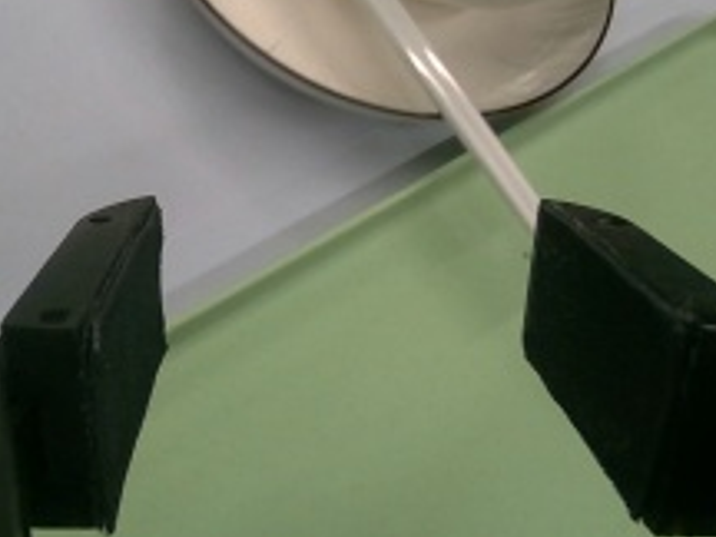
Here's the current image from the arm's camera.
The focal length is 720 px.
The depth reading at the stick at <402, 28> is 0.24 meters.
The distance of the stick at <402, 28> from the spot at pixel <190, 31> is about 0.07 meters.
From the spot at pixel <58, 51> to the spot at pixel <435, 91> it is 0.12 meters.
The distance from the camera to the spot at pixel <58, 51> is 0.23 meters.
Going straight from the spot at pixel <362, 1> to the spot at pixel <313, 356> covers 0.12 meters.
